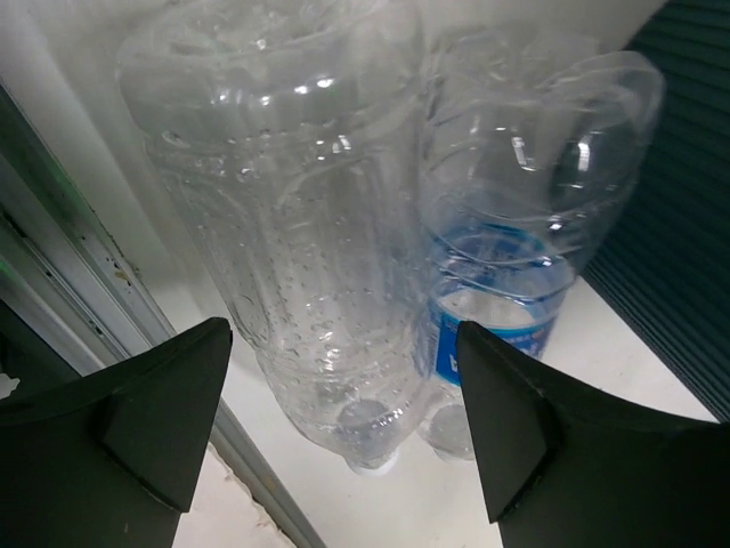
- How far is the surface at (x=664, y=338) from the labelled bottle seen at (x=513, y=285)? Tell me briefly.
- I'd say 6.2 cm.
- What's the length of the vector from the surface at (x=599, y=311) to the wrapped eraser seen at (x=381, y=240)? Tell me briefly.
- I can't tell, because I don't see any wrapped eraser.
